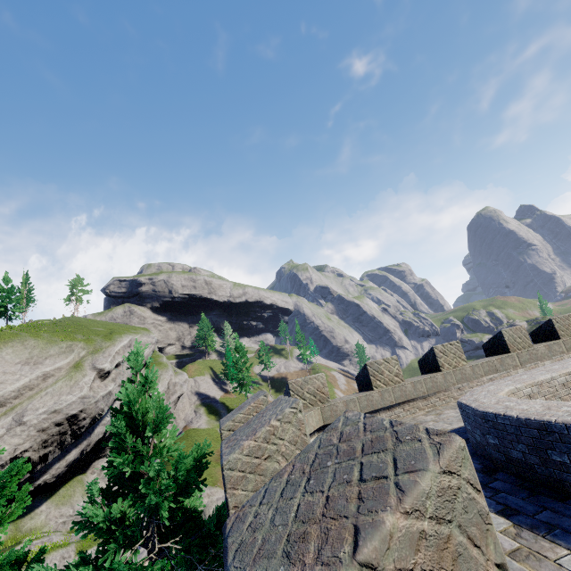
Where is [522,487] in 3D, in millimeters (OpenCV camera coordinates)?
(3653, 3116, 4402)

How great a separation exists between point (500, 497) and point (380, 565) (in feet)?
15.5

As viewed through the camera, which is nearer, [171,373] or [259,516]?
[259,516]

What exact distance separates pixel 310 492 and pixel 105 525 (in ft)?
22.9

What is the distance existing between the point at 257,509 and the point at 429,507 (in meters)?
1.26

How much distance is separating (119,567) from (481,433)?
7057 millimetres

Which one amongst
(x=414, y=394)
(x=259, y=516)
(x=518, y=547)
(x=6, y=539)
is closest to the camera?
(x=259, y=516)

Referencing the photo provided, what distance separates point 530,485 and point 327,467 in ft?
15.3

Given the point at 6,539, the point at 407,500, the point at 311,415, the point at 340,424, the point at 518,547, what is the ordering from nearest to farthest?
the point at 407,500, the point at 340,424, the point at 518,547, the point at 311,415, the point at 6,539

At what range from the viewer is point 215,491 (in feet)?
120

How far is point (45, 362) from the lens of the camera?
105 ft

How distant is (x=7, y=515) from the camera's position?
28.4ft

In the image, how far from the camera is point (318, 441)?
7.82 ft

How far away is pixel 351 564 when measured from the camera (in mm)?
1142

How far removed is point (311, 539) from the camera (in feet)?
4.56

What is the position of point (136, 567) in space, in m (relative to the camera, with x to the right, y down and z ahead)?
(-2.96, 5.63, 5.69)

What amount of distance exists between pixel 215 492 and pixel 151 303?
176ft

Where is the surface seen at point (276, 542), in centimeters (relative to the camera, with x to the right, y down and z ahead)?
(-5, 138, 154)

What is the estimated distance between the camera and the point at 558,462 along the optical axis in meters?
4.02

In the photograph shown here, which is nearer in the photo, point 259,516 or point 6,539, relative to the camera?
point 259,516

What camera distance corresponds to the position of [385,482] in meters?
1.42

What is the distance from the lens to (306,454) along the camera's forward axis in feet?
7.52

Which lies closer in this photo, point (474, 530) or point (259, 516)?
point (474, 530)
